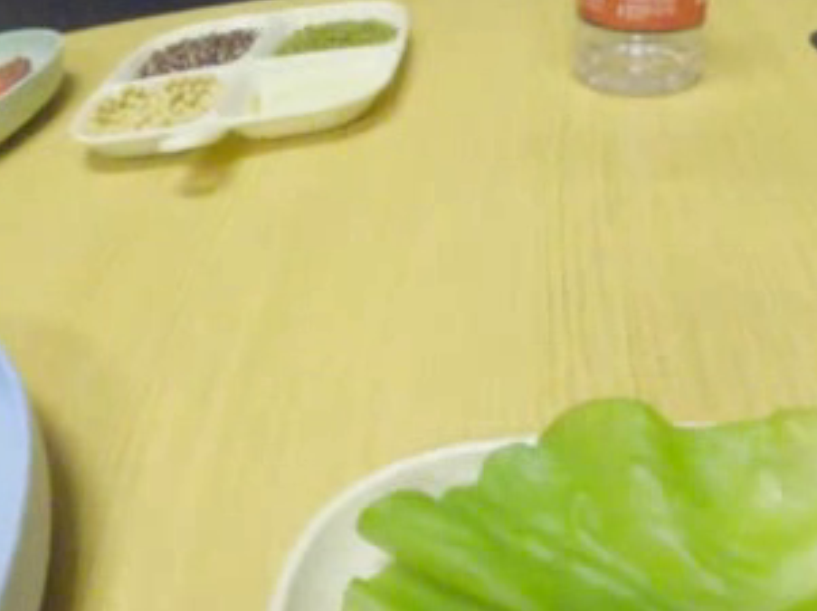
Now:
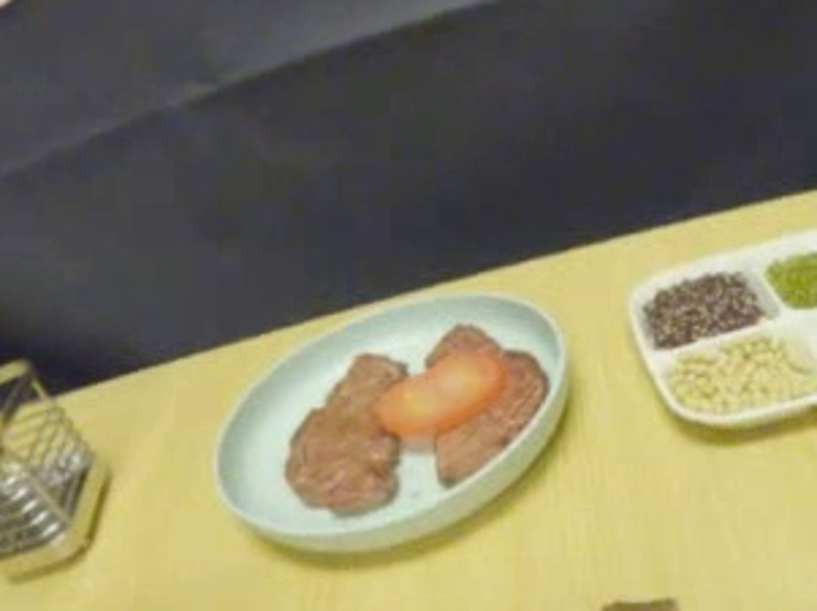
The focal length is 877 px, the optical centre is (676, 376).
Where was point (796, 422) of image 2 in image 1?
[161, 159]
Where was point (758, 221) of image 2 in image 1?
out of view
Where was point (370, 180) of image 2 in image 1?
out of view
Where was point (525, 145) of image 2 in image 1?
out of view
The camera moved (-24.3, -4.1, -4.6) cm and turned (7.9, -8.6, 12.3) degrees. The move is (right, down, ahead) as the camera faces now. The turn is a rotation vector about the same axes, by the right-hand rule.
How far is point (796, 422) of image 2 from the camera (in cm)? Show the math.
Match in image 1: (161, 159)
Lens distortion: too large to triangulate
Depth ≈ 41.0 cm
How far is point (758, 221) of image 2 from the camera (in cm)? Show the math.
Match in image 1: out of view, so can't triangulate
Depth ≈ 60.4 cm
